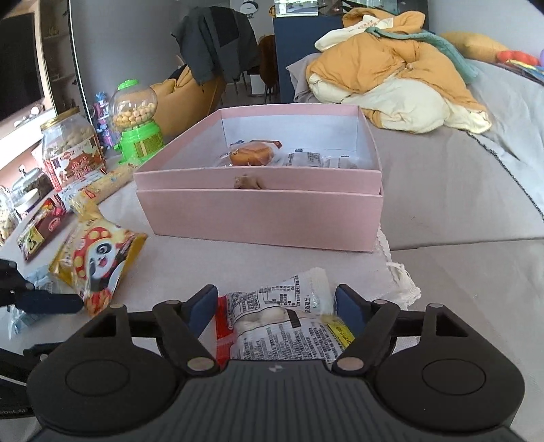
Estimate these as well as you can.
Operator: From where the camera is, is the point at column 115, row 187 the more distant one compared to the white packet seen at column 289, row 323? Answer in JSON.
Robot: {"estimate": true}
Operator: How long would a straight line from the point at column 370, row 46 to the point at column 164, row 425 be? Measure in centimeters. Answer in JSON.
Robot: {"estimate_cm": 101.1}
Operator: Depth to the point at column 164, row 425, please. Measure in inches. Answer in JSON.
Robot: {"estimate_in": 1.3}
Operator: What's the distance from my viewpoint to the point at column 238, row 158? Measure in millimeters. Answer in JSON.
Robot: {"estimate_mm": 296}
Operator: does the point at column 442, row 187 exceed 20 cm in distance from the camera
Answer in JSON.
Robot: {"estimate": true}
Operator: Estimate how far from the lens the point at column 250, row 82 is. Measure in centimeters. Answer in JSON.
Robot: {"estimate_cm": 330.1}
